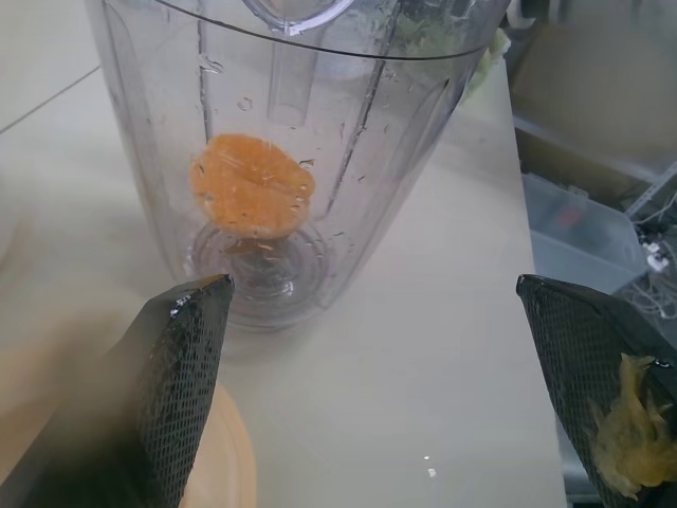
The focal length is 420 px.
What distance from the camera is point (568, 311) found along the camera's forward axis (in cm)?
8.0

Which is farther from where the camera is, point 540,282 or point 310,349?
point 310,349

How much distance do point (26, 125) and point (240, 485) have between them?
267 millimetres

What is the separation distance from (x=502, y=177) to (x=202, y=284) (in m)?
0.34

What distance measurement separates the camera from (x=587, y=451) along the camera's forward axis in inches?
2.84

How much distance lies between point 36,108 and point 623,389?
358mm

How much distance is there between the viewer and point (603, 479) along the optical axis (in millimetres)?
68

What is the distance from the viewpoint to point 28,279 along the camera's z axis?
200mm

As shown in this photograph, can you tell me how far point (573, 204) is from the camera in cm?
105.8

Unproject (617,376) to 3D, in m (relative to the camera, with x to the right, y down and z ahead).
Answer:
(0.044, 0.019, 0.065)

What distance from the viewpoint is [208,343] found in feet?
0.27

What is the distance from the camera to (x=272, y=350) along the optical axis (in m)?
0.20

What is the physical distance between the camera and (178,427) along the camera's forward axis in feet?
0.22

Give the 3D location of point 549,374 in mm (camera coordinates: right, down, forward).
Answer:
(44, 25, 86)

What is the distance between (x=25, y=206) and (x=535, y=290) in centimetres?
25.8

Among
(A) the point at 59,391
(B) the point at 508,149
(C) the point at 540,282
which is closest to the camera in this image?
(C) the point at 540,282

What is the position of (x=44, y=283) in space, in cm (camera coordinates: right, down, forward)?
(-14.3, 1.3, 20.1)

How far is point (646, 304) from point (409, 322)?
3.498 ft

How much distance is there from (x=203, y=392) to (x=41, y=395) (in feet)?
0.40

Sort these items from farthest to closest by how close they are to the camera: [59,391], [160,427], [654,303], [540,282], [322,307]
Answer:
[654,303] > [322,307] > [59,391] > [540,282] > [160,427]

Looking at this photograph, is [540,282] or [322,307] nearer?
[540,282]

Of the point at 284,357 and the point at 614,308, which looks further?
the point at 284,357

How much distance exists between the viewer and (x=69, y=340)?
0.18 m
